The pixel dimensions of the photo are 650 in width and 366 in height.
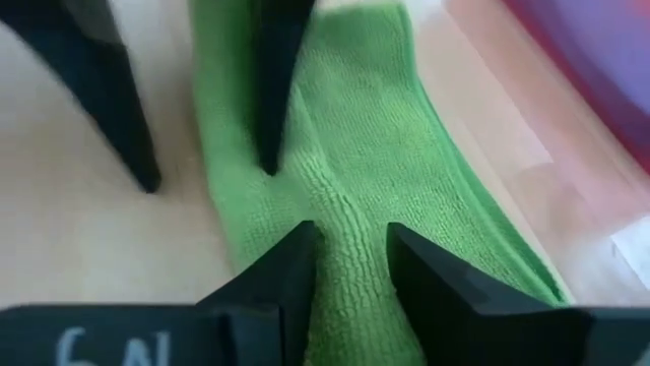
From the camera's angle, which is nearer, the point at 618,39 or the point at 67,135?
the point at 67,135

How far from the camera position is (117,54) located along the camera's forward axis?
10.0 cm

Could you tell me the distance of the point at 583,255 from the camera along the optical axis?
0.527ft

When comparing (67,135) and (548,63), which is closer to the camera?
(67,135)

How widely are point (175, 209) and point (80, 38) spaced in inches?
2.33

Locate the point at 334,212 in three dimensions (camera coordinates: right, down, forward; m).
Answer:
(0.003, 0.011, 0.122)

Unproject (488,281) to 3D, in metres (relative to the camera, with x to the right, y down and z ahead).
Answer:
(0.033, 0.020, 0.067)

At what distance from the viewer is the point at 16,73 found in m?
0.126

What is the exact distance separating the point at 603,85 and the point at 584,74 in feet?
0.047

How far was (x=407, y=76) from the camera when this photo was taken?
0.169m

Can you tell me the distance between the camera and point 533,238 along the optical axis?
157 mm

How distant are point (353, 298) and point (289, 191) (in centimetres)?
4.7

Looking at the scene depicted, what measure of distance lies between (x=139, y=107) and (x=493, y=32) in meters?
0.235

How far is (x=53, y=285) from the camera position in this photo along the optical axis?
9.9 cm

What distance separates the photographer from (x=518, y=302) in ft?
0.192

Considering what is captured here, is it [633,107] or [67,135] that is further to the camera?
[633,107]

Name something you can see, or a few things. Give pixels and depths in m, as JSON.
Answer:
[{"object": "green towel", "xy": [351, 229], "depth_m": 0.119}]

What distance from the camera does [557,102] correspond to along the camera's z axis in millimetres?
215
